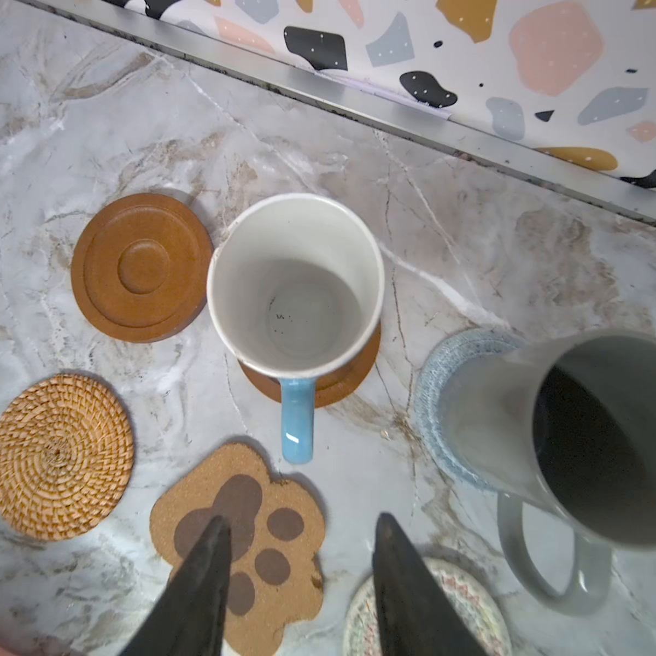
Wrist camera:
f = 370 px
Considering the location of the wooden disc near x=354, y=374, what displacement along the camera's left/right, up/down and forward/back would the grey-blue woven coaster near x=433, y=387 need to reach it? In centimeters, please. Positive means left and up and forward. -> (5.6, 0.8, 0.0)
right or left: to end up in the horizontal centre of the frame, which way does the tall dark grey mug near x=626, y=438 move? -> left
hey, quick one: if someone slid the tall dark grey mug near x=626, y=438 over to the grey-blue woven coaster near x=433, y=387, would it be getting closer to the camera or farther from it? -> farther
